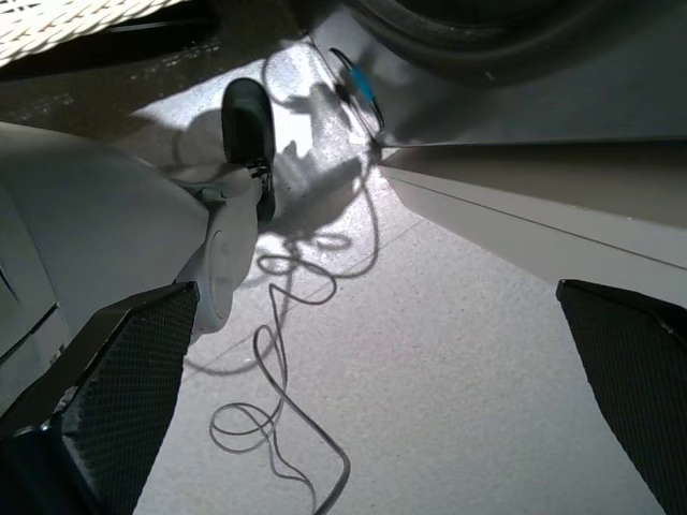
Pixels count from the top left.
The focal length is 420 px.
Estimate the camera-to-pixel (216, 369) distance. 63.0cm
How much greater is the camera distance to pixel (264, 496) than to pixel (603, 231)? 51.7cm
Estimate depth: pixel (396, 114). 41.1cm
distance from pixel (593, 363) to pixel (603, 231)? 11.9cm
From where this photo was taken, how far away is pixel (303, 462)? 69.4cm
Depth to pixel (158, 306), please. 8.4cm
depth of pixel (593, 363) 8.9cm
